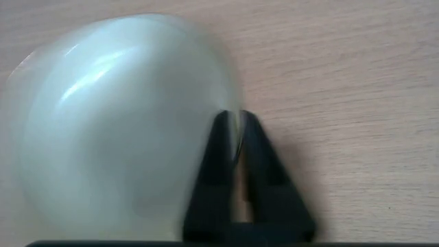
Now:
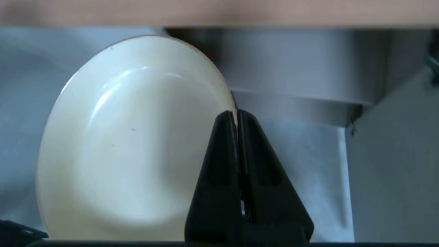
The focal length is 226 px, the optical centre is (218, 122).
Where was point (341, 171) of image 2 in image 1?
out of view
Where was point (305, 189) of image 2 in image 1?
out of view
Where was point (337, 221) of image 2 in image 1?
out of view
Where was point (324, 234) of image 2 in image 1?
out of view
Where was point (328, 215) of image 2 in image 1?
out of view
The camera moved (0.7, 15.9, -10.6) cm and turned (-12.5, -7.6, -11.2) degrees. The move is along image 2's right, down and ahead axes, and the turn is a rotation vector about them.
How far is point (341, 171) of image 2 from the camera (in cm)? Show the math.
In image 1: out of view, so can't triangulate
Estimated depth ≈ 81.5 cm
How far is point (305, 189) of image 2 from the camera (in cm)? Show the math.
In image 1: out of view, so can't triangulate
Estimated depth ≈ 85.0 cm
